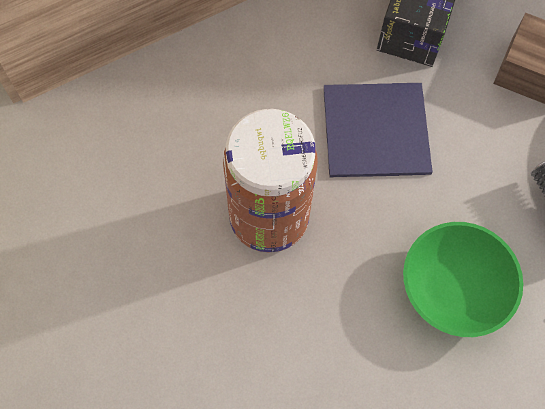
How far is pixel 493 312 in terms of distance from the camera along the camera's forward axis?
58.8 cm

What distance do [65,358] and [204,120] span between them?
8.86 inches

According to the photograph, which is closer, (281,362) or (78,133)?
(281,362)

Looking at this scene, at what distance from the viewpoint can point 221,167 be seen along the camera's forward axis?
0.644 meters

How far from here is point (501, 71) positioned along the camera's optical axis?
658 mm

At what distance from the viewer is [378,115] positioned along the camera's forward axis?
2.157 feet

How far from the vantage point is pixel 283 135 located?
51.2 centimetres

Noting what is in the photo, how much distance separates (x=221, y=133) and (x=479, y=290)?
247 millimetres

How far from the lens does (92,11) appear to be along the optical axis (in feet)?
2.005

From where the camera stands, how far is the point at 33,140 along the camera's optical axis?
65.1 cm

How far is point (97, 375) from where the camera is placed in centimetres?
57.9

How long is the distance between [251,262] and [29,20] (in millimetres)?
250

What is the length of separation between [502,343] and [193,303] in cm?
23.9

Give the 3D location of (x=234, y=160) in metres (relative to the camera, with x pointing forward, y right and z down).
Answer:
(0.504, -0.025, -0.029)

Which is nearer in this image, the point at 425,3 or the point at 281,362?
the point at 281,362

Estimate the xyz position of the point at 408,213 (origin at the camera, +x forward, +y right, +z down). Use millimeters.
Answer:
(631, 111, 7)

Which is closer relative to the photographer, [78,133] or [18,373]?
[18,373]

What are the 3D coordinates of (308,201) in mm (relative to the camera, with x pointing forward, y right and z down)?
(551, 25, -2)

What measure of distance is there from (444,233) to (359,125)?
119 mm

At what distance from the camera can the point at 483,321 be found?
1.920ft

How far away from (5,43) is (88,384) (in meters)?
0.266
